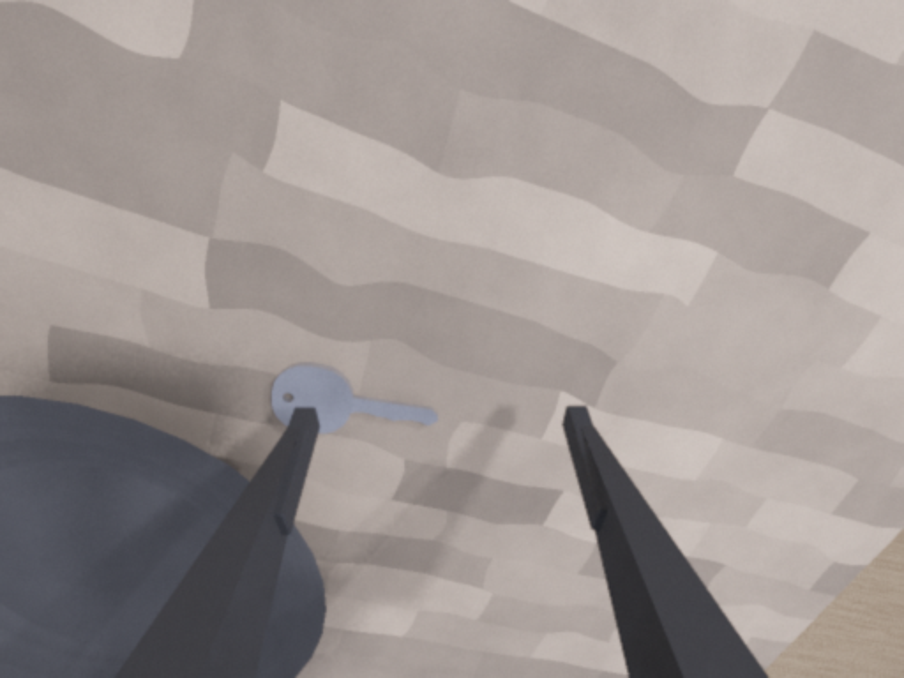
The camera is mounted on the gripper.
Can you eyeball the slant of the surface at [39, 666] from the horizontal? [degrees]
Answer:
23
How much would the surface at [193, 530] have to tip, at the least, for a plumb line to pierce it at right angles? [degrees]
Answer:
0
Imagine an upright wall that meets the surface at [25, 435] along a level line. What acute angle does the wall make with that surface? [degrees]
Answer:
68
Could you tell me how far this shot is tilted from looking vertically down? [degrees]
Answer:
25
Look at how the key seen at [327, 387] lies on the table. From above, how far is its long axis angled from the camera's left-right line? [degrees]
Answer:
12
